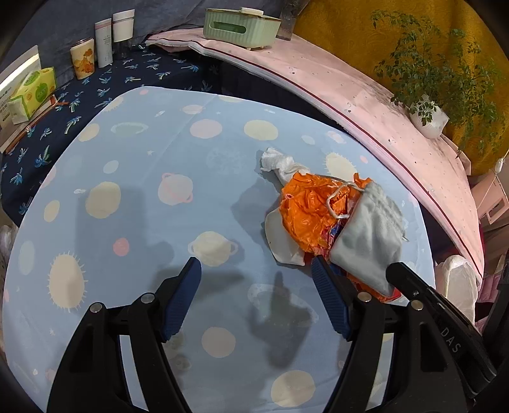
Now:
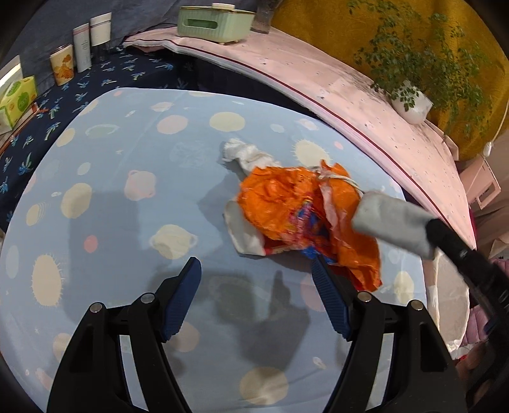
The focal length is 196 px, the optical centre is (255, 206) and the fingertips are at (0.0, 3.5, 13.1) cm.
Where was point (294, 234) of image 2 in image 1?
[324, 250]
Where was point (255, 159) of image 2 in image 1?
[293, 171]
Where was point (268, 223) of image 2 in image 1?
[304, 235]
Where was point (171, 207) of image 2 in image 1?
[209, 214]
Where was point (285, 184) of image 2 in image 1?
[323, 198]
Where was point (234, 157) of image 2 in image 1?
[273, 167]
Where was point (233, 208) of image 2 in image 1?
[274, 217]
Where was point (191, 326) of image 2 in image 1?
[227, 331]
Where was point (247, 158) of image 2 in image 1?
[286, 170]
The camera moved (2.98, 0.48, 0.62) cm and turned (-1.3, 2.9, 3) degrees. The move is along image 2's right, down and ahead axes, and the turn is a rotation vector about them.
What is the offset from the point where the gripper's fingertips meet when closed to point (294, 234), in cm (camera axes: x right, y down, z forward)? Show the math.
Same point in image 1: (324, 250)
Lens distortion: too large to triangulate
Estimated depth ≈ 14.2 cm
Right of the camera = (x − centre x) × depth / focal length = (294 − 255) × 14.2 / 196 = 2.8 cm
Down from the camera = (y − centre y) × depth / focal length = (234 − 206) × 14.2 / 196 = 2.0 cm
From the fingertips = (right, down, depth) − fingertips = (2.8, 2.0, 14.2) − (0.0, 3.5, 13.1) = (2.8, -1.5, 1.1) cm
Between the fingers? maybe
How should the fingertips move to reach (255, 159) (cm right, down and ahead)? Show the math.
Same point in image 1: (293, 171)
Lens distortion: small
Without the rotation = (293, 171) rotated by (1.3, -2.9, -3) degrees = (281, 165)
Shift in x = 281 − 255 = 26 px
Pixels from centre = 281 − 255 = 26 px
Depth = (focal length × move right − pixels from centre × move ahead) / shift = (196 × 2.98 − 26 × 0.62) / 26 = (584.08 − 16.12) / 26 = 567.96 / 26 = 21.8 cm
Right of the camera = (x − centre x) × depth / focal length = (255 − 255) × 21.8 / 196 = 0.0 cm
Down from the camera = (y − centre y) × depth / focal length = (159 − 206) × 21.8 / 196 = -5.2 cm
From the fingertips = (right, down, depth) − fingertips = (0.0, -5.2, 21.8) − (0.0, 3.5, 13.1) = (0.0, -8.7, 8.7) cm
Between the fingers? no
